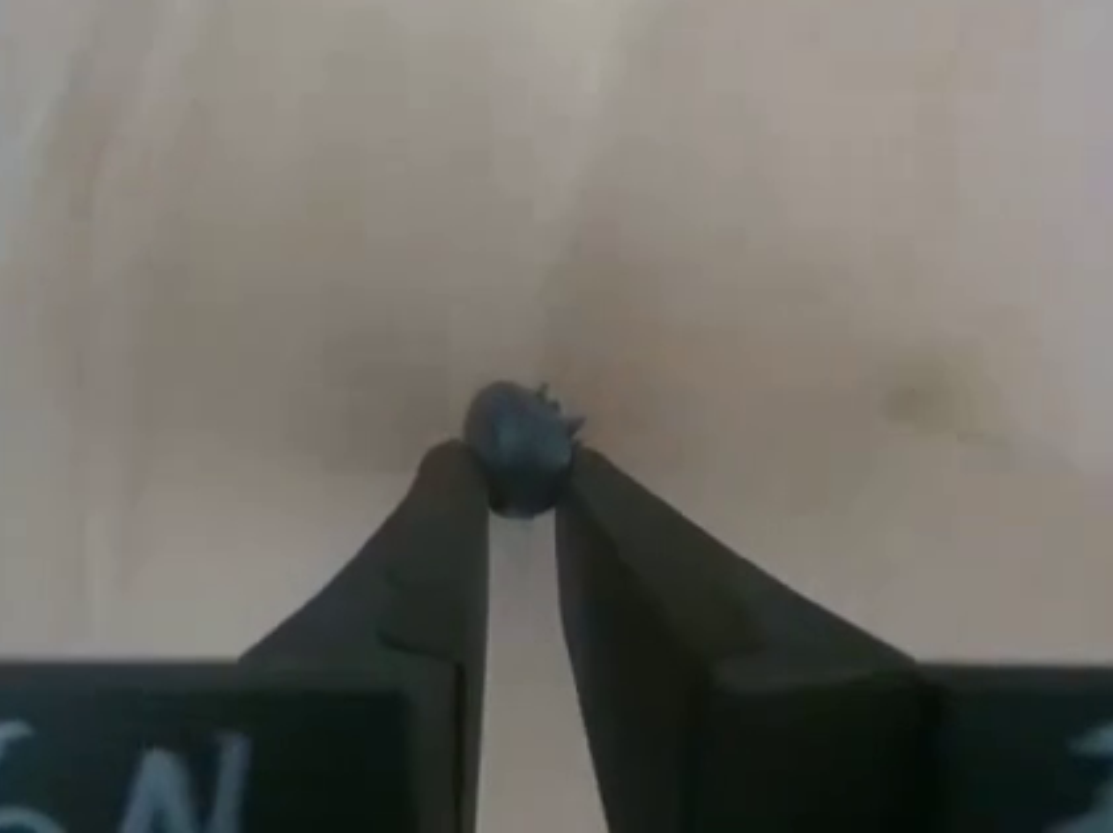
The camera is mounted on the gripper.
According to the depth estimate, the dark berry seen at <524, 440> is 0.11m from the camera.
